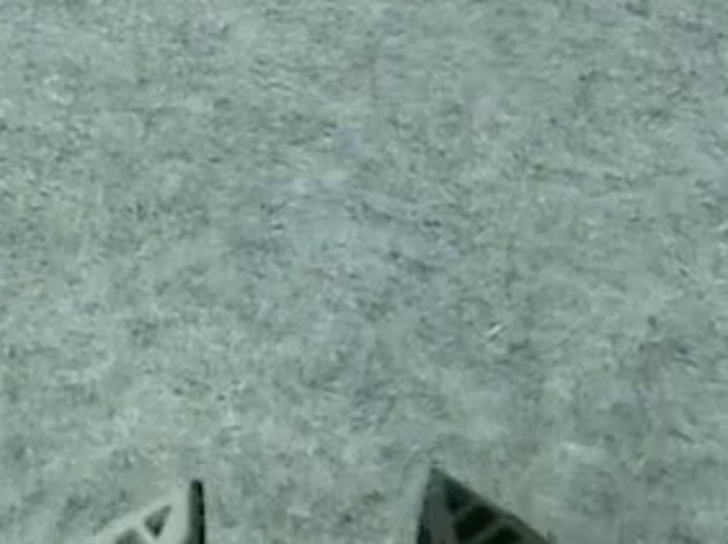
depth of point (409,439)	16.8 cm
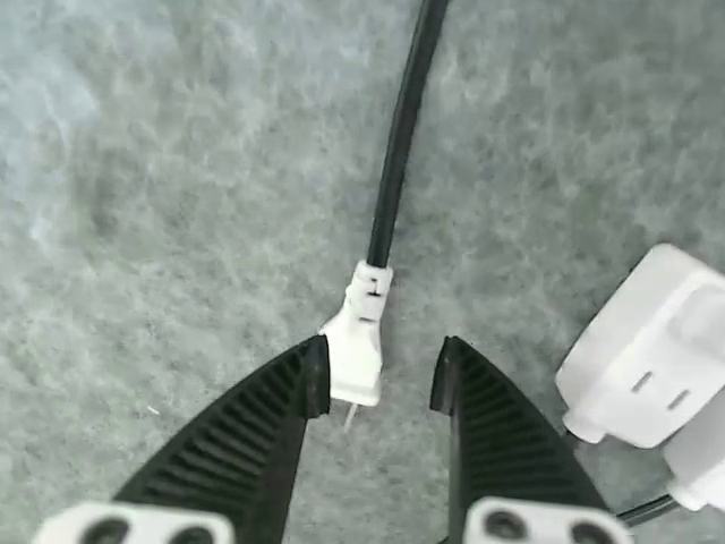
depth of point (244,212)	13.3 cm
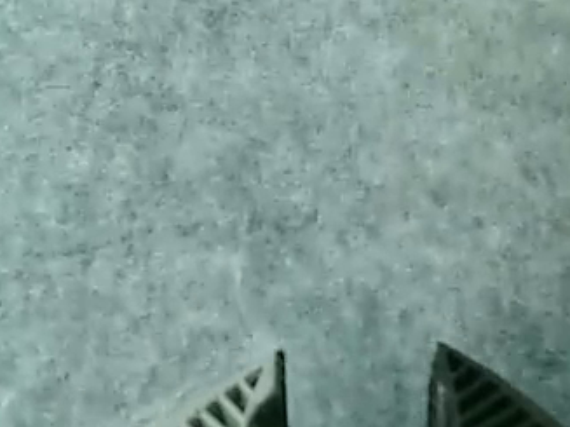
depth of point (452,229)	15.9 cm
